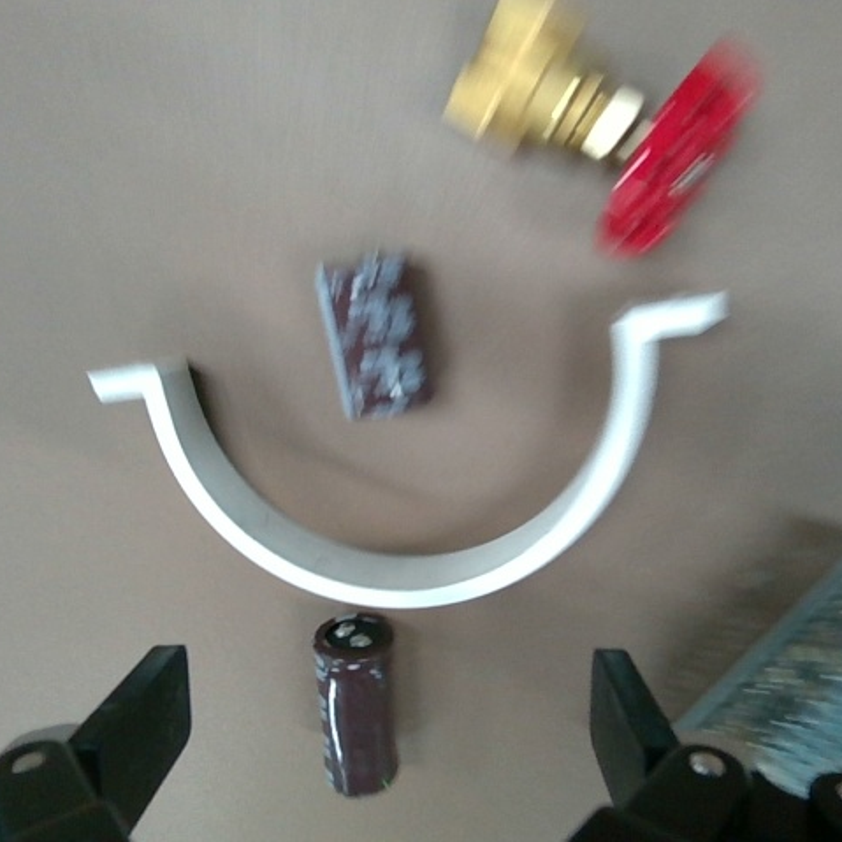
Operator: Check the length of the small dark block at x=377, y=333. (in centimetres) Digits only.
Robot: 4.7
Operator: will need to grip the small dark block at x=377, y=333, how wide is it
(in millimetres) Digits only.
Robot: 27
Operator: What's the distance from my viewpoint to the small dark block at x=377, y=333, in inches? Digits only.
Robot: 7.9
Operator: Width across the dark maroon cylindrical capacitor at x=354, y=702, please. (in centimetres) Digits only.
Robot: 2.7
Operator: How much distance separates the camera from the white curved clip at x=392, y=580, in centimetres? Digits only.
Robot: 23.5
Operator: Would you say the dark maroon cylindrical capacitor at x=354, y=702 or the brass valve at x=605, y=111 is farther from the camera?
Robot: dark maroon cylindrical capacitor
